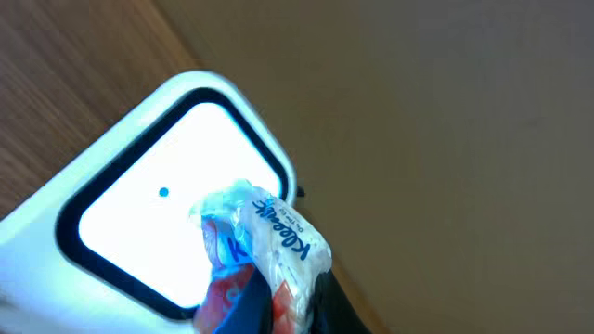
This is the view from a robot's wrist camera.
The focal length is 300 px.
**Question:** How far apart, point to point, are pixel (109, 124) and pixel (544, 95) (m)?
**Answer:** 0.256m

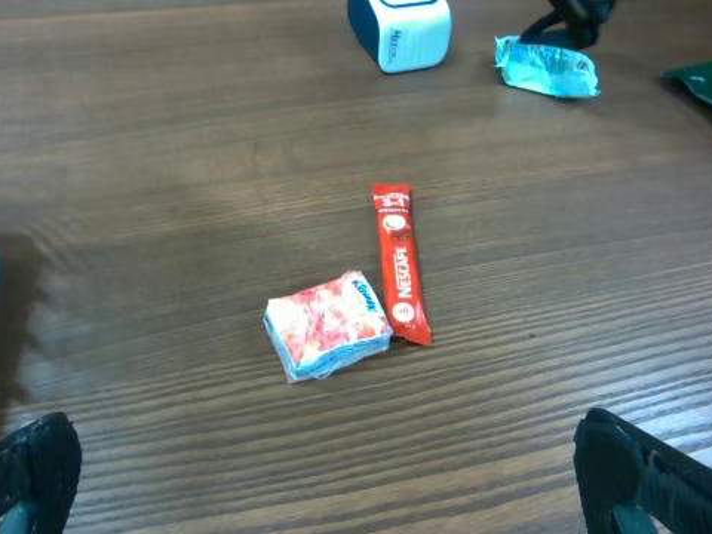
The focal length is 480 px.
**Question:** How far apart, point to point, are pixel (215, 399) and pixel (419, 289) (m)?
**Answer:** 0.159m

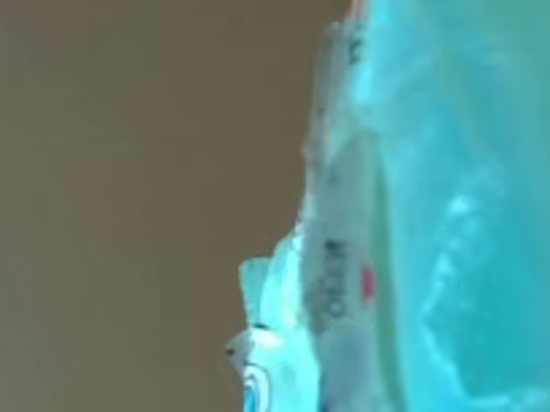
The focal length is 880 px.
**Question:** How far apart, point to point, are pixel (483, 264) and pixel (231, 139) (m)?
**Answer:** 0.299m

